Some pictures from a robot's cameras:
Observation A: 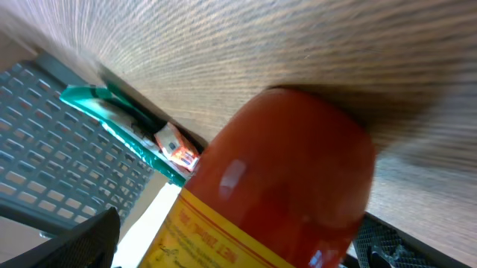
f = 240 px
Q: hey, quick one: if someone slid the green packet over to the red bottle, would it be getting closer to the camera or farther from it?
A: closer
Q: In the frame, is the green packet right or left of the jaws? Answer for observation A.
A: left
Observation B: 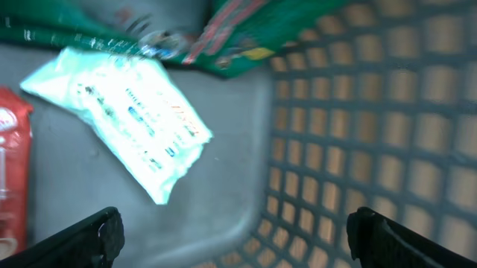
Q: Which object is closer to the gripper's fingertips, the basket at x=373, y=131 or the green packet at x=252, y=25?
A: green packet
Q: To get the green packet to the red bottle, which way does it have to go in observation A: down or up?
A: down
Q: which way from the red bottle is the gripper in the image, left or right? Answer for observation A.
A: left
